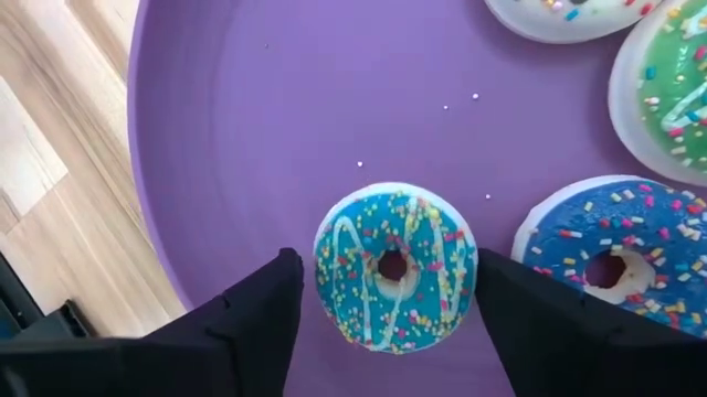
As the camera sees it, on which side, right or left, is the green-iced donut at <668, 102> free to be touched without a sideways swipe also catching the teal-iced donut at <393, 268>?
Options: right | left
right
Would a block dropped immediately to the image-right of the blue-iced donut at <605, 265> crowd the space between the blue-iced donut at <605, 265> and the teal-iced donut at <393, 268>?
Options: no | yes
no
